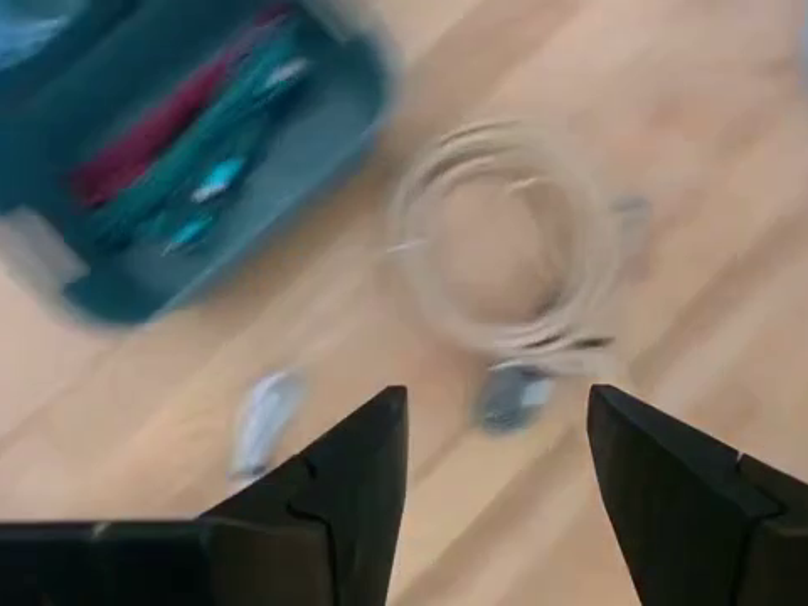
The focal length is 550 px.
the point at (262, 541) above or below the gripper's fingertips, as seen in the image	below
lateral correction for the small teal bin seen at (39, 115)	left
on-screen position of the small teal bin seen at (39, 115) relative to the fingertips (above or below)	above
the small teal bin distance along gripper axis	230 mm
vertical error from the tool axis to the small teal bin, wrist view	54 mm up
